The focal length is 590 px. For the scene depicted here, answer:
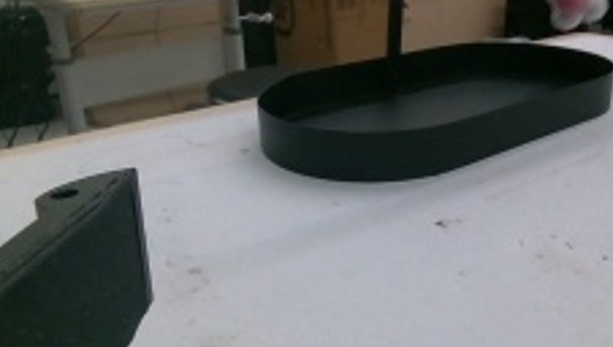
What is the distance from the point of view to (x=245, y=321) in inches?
8.79

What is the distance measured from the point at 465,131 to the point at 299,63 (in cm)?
233.0

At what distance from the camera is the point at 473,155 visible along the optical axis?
1.122 ft

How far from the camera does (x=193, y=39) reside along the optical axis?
2.03 m

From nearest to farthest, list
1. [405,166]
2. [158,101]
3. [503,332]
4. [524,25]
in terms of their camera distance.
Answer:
[503,332] → [405,166] → [158,101] → [524,25]

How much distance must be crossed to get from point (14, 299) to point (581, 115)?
405 mm

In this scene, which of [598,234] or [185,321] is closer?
[185,321]

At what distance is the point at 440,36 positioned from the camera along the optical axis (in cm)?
314.6

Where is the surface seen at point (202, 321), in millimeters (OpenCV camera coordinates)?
(-38, 55, 226)

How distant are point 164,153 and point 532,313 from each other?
260 mm

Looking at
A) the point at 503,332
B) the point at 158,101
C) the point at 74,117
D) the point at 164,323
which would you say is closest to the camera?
the point at 503,332

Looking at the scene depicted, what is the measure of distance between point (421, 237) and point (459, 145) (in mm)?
85

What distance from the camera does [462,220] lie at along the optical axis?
28.0 cm

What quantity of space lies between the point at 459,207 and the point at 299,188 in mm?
89

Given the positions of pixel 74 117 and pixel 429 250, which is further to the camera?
pixel 74 117

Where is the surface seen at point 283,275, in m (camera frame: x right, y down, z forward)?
(-0.009, 0.042, 0.249)

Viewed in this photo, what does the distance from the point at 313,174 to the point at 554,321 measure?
0.550ft

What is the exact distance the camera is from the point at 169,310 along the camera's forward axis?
0.766 feet

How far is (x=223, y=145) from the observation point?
0.40 m

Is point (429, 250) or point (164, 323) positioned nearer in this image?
point (164, 323)

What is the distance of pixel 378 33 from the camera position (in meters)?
2.44

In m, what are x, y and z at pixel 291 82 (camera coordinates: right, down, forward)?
(-0.010, -0.066, 0.433)

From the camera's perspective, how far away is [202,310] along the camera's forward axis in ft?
0.76
